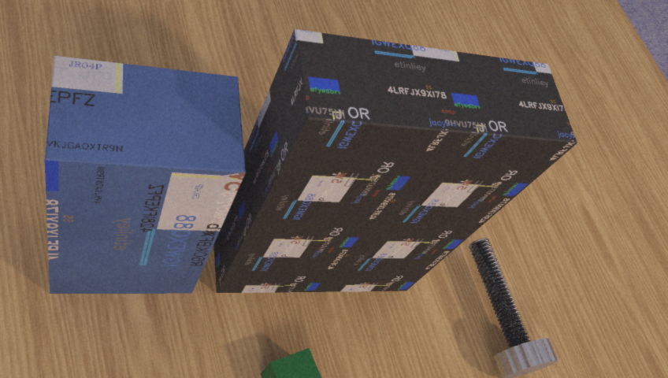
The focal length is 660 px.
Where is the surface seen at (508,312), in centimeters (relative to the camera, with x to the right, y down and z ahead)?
(14.6, 10.3, 55.5)

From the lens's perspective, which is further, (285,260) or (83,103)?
(285,260)

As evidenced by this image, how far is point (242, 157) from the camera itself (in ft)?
1.176

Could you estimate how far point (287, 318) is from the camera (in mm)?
517

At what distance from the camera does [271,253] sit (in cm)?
45.6

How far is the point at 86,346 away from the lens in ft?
1.499

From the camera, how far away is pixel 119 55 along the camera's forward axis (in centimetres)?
58.7

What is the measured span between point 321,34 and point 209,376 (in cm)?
26.3

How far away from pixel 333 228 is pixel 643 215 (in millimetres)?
436

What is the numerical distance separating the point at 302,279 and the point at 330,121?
21.0 centimetres

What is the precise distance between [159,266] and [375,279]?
173mm

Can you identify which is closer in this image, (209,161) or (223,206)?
(209,161)

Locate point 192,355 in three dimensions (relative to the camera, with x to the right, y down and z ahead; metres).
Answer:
(-0.102, 0.121, 0.478)

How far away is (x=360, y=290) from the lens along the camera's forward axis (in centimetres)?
54.8

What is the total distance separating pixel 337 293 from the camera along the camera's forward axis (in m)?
0.543

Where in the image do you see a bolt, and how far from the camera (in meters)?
(507, 316), 0.551 meters

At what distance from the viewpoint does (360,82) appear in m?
0.343
